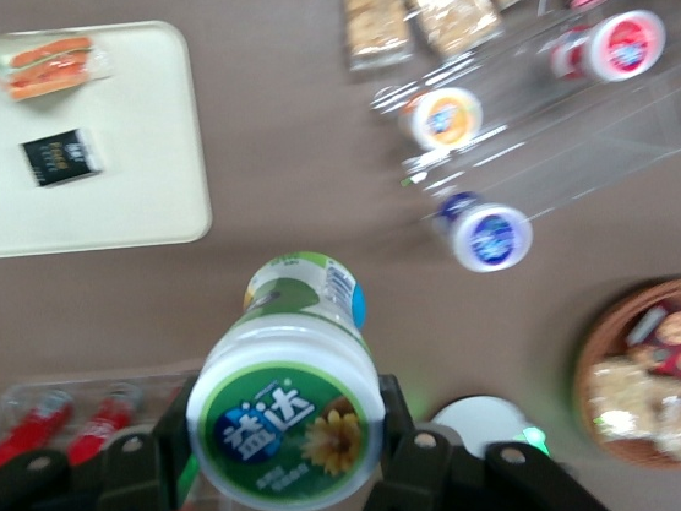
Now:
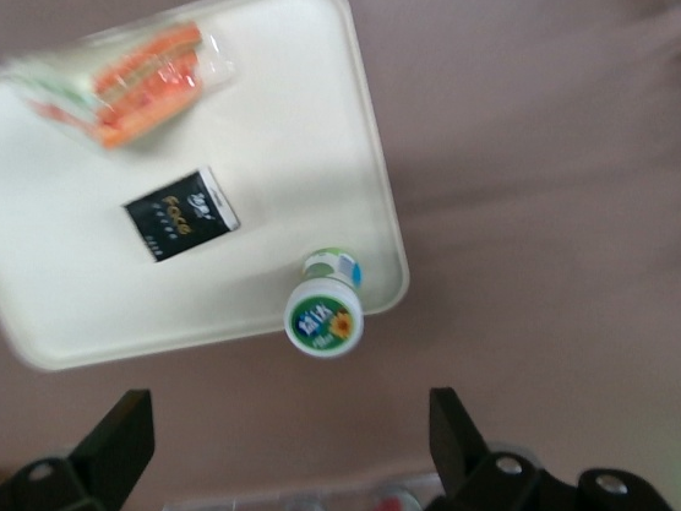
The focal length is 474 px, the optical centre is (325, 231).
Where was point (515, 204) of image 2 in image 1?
[278, 182]
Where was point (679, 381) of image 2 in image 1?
[375, 313]
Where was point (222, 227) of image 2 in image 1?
[86, 167]
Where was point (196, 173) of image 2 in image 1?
[75, 130]
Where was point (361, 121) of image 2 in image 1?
[188, 116]
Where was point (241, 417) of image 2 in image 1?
[85, 312]
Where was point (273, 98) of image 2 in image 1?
[134, 91]
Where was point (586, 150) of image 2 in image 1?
[321, 155]
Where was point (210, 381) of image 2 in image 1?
[65, 282]
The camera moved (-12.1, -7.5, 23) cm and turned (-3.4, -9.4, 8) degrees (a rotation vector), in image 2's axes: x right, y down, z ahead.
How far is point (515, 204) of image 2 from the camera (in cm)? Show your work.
Match in image 1: (278, 182)
Lens distortion: small
Without the rotation = (278, 182) rotated by (3.4, 9.4, -8) degrees = (347, 155)
Disparity in x = 347 − 515 = -168 px
Pixels from centre = 347 − 325 = 22 px
Depth = (focal length × move right − pixels from centre × move ahead) ÷ disparity = (474 × (-12.1) − 22 × 23) ÷ (-168) = (-5735.4 − 506) ÷ (-168) = -6241.4 ÷ (-168) = 37.2 cm
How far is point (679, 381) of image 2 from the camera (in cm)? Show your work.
Match in image 1: (375, 313)
Lens distortion: small
Without the rotation = (375, 313) rotated by (3.4, 9.4, -8) degrees = (464, 273)
Disparity in x = 464 − 679 = -215 px
Pixels from centre = 464 − 325 = 139 px
Depth = (focal length × move right − pixels from centre × move ahead) ÷ disparity = (474 × (-12.1) − 139 × 23) ÷ (-215) = (-5735.4 − 3197) ÷ (-215) = -8932.4 ÷ (-215) = 41.5 cm
